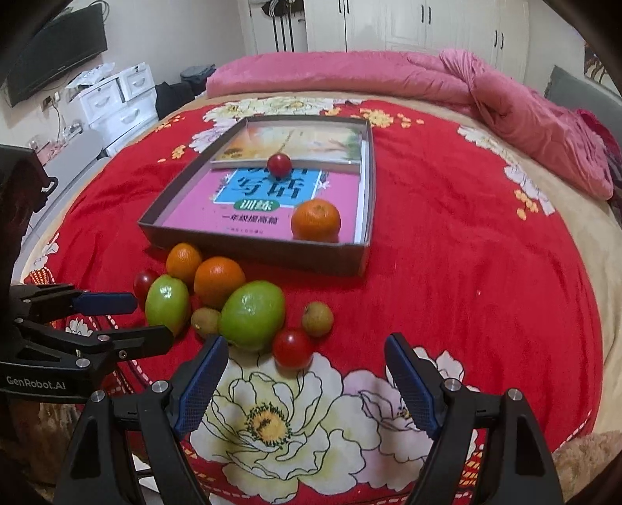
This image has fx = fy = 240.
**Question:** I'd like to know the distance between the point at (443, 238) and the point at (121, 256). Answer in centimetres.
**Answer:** 34.8

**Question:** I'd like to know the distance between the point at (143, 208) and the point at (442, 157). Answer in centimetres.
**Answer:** 43.9

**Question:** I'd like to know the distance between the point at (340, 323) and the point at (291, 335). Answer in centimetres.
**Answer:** 3.8

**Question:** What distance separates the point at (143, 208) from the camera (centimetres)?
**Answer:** 27.8

